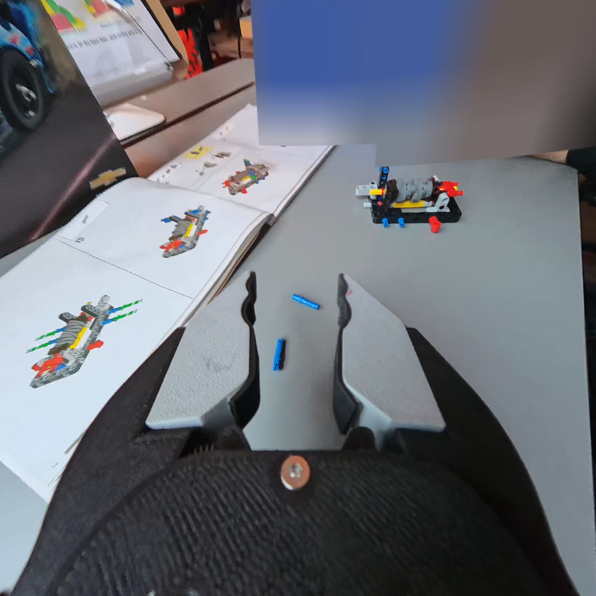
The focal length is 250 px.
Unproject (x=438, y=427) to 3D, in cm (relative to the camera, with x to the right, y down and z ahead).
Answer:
(3.4, 3.2, 6.1)

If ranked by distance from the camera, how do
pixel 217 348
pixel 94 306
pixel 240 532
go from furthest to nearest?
pixel 94 306, pixel 217 348, pixel 240 532

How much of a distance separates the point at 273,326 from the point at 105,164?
279 millimetres

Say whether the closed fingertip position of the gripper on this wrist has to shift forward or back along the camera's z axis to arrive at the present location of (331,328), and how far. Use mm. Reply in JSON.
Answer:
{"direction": "forward", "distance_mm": 44}

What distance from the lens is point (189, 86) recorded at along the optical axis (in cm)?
55.3

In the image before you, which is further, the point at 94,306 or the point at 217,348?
the point at 94,306

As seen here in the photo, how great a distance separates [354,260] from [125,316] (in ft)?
0.67

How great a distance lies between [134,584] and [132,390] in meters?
0.04

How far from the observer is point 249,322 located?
112mm

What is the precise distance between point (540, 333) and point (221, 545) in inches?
9.63

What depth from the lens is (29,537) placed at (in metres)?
0.13

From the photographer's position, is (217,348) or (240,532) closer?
(240,532)

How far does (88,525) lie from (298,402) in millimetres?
129

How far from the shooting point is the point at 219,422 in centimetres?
6.5

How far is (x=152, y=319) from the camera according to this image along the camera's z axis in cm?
20.2

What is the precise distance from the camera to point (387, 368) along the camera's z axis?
7.7 centimetres

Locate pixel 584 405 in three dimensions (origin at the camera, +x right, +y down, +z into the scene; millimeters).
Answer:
(182, 68, 159)

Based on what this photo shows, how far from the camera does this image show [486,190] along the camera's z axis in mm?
295

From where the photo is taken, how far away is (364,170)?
329mm

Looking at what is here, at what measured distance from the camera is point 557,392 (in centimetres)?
16.4

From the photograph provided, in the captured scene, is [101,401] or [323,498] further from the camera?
[101,401]

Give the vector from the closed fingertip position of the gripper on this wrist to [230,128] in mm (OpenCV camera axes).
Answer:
(-109, -261, 254)

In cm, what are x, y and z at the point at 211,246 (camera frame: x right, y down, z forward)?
(-8.3, -4.9, 24.1)

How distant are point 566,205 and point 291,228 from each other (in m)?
0.30

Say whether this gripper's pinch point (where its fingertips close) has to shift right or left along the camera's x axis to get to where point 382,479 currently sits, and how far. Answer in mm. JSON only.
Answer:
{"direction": "right", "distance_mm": 17}

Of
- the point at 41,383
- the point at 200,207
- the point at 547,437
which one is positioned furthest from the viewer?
the point at 200,207

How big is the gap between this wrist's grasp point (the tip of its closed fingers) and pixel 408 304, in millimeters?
109
